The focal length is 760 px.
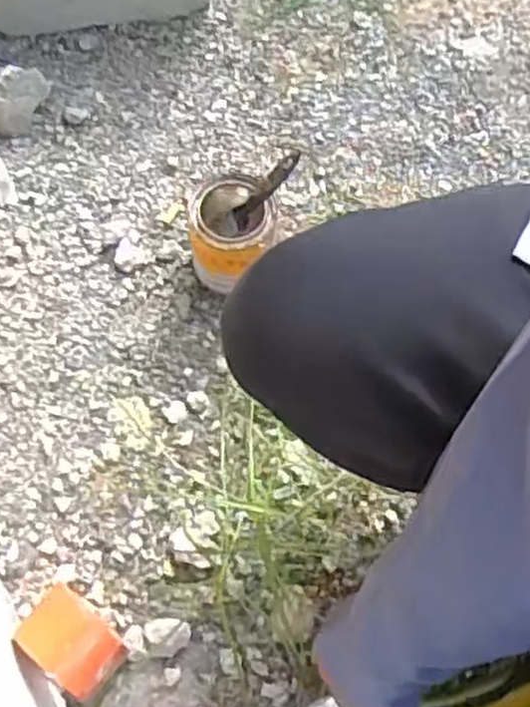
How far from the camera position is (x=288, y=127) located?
2.641ft

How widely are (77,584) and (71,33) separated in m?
0.573

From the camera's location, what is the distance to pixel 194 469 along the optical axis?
2.331 feet

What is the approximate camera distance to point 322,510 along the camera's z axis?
0.706m

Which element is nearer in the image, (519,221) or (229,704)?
(519,221)

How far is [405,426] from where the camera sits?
0.431m

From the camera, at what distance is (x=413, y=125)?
81.5 cm

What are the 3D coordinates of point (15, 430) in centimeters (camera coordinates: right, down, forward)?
(-22.7, 6.8, 69.5)

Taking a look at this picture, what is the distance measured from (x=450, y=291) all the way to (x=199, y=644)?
415 mm

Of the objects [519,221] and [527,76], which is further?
[527,76]

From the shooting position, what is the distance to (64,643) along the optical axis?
595 mm

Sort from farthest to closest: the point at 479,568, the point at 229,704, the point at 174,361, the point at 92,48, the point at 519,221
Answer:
the point at 92,48, the point at 174,361, the point at 229,704, the point at 519,221, the point at 479,568

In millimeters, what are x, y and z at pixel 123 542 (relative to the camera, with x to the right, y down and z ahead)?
(-125, 165, 684)

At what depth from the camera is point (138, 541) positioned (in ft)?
2.250

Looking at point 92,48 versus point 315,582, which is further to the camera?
point 92,48

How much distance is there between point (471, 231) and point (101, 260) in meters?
0.430

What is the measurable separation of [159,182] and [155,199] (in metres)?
0.020

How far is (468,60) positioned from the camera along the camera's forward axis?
33.02 inches

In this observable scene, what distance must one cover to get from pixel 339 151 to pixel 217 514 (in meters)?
0.396

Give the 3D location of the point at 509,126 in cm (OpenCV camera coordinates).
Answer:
(27.3, -25.4, 82.2)

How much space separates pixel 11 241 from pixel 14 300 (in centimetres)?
6.4

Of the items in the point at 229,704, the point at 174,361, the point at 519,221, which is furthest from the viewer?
the point at 174,361

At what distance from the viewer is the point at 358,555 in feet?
2.285
